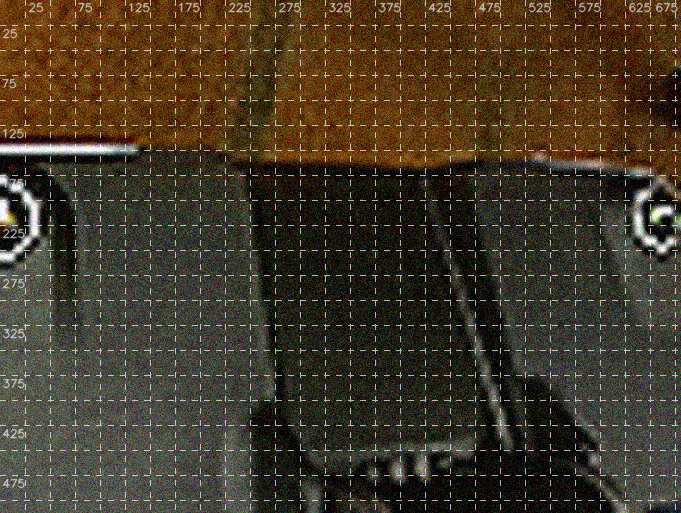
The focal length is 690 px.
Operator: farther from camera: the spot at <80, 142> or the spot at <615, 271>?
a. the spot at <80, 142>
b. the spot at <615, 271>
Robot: a
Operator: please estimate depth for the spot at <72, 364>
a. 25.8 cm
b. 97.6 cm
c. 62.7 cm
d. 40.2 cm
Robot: d
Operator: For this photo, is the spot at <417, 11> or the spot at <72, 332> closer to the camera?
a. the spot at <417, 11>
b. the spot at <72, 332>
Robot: b
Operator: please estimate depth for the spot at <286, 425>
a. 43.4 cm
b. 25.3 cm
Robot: a
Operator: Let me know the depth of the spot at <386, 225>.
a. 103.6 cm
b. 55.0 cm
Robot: b
